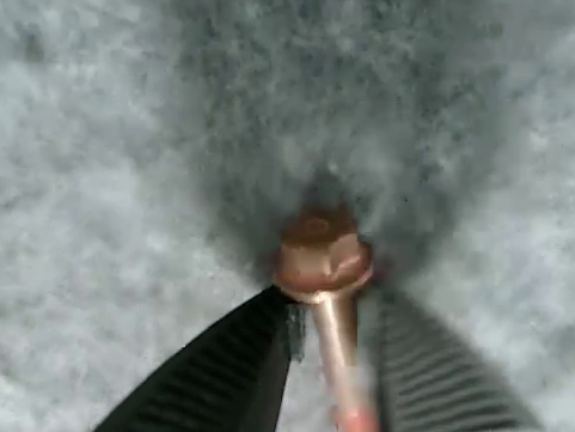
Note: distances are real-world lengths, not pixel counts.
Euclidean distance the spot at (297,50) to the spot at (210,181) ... 3 cm
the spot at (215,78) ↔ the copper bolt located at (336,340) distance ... 6 cm
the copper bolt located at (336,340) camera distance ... 12 cm
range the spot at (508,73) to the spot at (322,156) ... 4 cm
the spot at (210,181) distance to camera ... 12 cm
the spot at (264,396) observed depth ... 10 cm
